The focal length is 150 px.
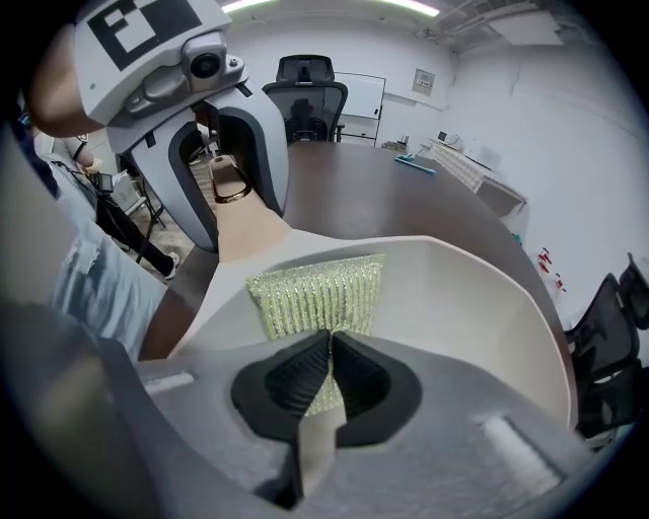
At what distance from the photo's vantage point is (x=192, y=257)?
211 millimetres

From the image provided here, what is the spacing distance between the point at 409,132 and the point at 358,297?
4.584 m

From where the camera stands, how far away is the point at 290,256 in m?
0.107

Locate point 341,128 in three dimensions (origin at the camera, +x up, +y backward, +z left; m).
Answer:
(1.065, -1.065, -0.120)

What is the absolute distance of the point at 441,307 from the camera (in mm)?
124

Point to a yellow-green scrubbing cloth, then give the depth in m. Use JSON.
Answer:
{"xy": [315, 294], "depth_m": 0.111}

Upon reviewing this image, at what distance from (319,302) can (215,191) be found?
12.9 cm

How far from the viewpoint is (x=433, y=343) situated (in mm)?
135

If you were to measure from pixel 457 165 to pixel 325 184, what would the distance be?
6.564 ft

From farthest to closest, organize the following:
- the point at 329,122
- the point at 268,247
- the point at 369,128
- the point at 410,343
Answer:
1. the point at 369,128
2. the point at 329,122
3. the point at 410,343
4. the point at 268,247

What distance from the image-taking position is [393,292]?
12.5cm

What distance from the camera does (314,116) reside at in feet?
2.685

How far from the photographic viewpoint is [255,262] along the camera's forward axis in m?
0.107

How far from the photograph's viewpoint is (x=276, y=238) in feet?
0.338

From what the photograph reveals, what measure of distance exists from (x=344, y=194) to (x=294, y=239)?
0.905 ft

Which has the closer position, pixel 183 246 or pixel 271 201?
pixel 271 201

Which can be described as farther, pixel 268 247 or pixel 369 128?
pixel 369 128

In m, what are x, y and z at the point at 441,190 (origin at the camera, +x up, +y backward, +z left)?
(0.219, -0.419, -0.379)
